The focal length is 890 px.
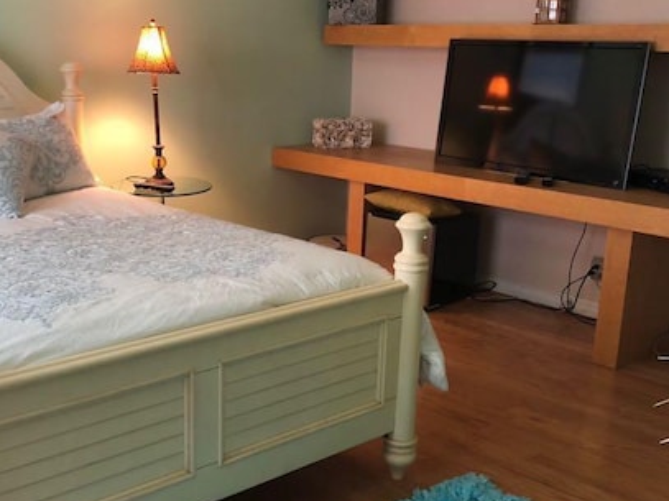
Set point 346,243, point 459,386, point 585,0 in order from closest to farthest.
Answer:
point 459,386 < point 585,0 < point 346,243

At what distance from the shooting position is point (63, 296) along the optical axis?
2015 mm

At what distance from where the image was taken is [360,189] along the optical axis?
14.9 ft

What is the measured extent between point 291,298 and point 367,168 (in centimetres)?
224

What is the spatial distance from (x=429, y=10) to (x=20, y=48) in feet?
7.03

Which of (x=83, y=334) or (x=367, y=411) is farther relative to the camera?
(x=367, y=411)

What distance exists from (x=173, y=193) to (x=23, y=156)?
0.84 meters

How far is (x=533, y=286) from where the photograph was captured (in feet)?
15.0

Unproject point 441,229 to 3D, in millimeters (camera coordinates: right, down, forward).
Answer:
(511, -101, 4320)

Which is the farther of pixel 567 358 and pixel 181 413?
pixel 567 358

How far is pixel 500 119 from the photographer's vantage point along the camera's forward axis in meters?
4.19

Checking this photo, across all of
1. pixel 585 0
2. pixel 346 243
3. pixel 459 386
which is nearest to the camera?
pixel 459 386

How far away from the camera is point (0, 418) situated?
5.55 ft

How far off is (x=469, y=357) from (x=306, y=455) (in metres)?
1.51

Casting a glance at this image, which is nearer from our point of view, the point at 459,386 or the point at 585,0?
the point at 459,386

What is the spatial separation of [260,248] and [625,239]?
5.46ft

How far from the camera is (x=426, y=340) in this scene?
266cm

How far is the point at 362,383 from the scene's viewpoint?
98.2 inches

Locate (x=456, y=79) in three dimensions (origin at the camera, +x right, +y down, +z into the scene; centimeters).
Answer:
(58, -82, 437)

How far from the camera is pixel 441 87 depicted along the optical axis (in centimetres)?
479

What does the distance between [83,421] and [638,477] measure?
5.72 feet

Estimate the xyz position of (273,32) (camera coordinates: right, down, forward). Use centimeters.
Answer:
(-32, -116, 475)

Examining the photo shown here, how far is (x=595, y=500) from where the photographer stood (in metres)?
2.59
